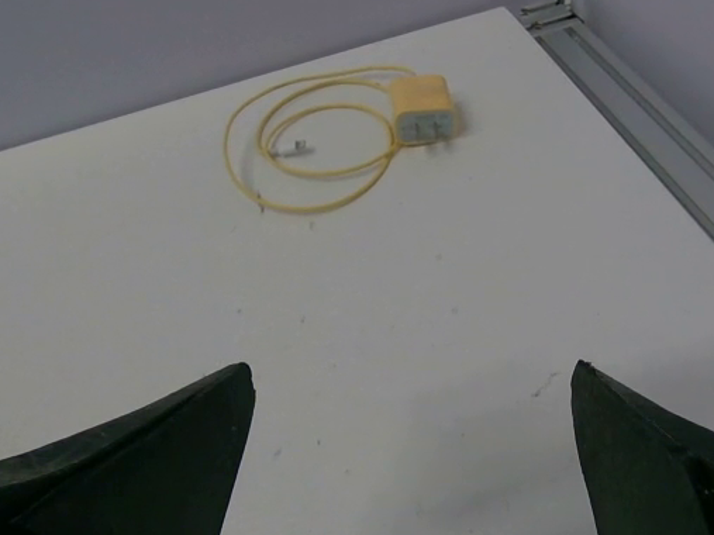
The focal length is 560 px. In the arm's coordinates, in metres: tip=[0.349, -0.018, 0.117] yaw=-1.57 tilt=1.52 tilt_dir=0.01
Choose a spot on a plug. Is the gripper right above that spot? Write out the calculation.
Plug: pixel (424, 110)
Going straight down, the gripper lands at: (456, 509)
Gap right in the image ≈ -0.012 m
Gap up in the image ≈ 0.252 m
Image right, in the arm's axes = (cos(yaw), sin(yaw)) = (cos(-1.57), sin(-1.57)) = (0.001, -1.000)
Image up, in the arm's axes = (-sin(yaw), cos(yaw)) = (1.000, 0.001)
Move = gap right * image right + gap up * image up = -0.012 * (0.001, -1.000) + 0.252 * (1.000, 0.001) = (0.252, 0.012) m
New position = tip + move = (0.349, -0.018) + (0.252, 0.012) = (0.601, -0.006) m
Distance to move = sqrt(0.252^2 + 0.012^2) = 0.252 m
Lined up (within 0.02 m)? 0.252 >= 0.02, so no
